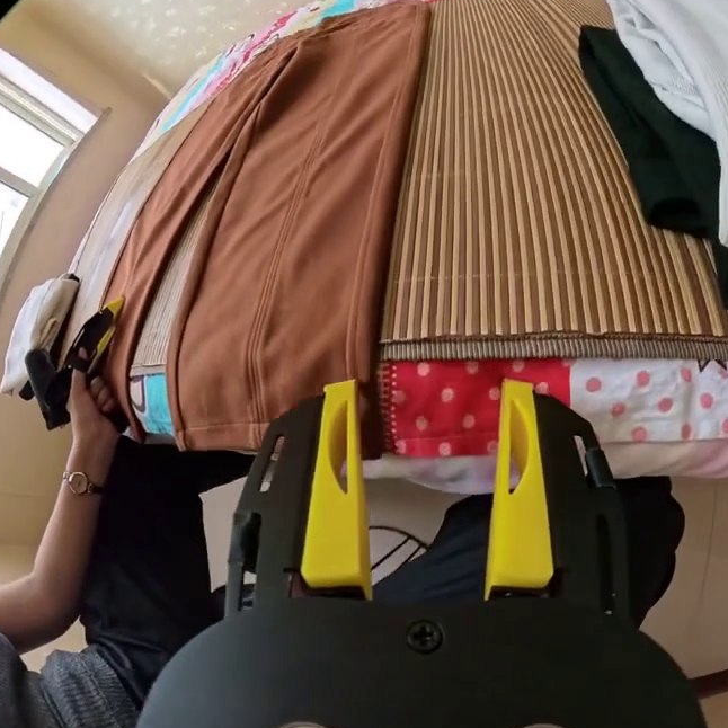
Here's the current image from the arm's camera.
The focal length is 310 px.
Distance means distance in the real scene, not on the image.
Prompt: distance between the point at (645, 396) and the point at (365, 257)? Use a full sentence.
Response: The segment joining the point at (645, 396) and the point at (365, 257) has a length of 18.7 centimeters.

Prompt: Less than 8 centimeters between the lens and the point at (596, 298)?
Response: no

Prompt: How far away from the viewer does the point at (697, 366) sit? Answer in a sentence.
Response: The camera's distance to the point at (697, 366) comes out to 10.7 centimeters.

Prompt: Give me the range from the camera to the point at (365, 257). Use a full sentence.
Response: The point at (365, 257) lies at roughly 20.1 centimeters from the camera.

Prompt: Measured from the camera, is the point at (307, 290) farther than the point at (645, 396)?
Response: yes

